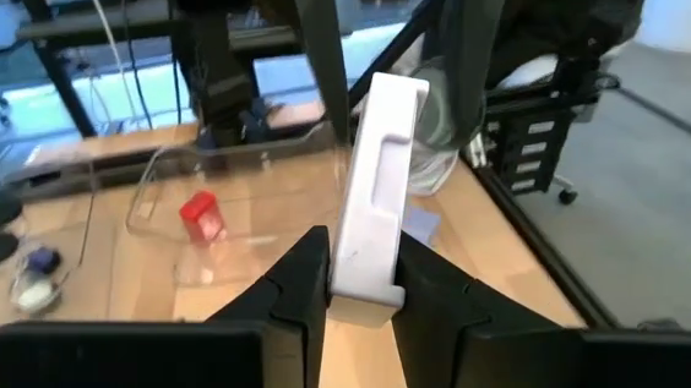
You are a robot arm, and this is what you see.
(1) With the gripper opened to 2.9 cm, will the red block fit between the fingers?
Solution: No.
(2) What's the biggest dimension of the red block?
Solution: It measures roughly 6.4 cm.
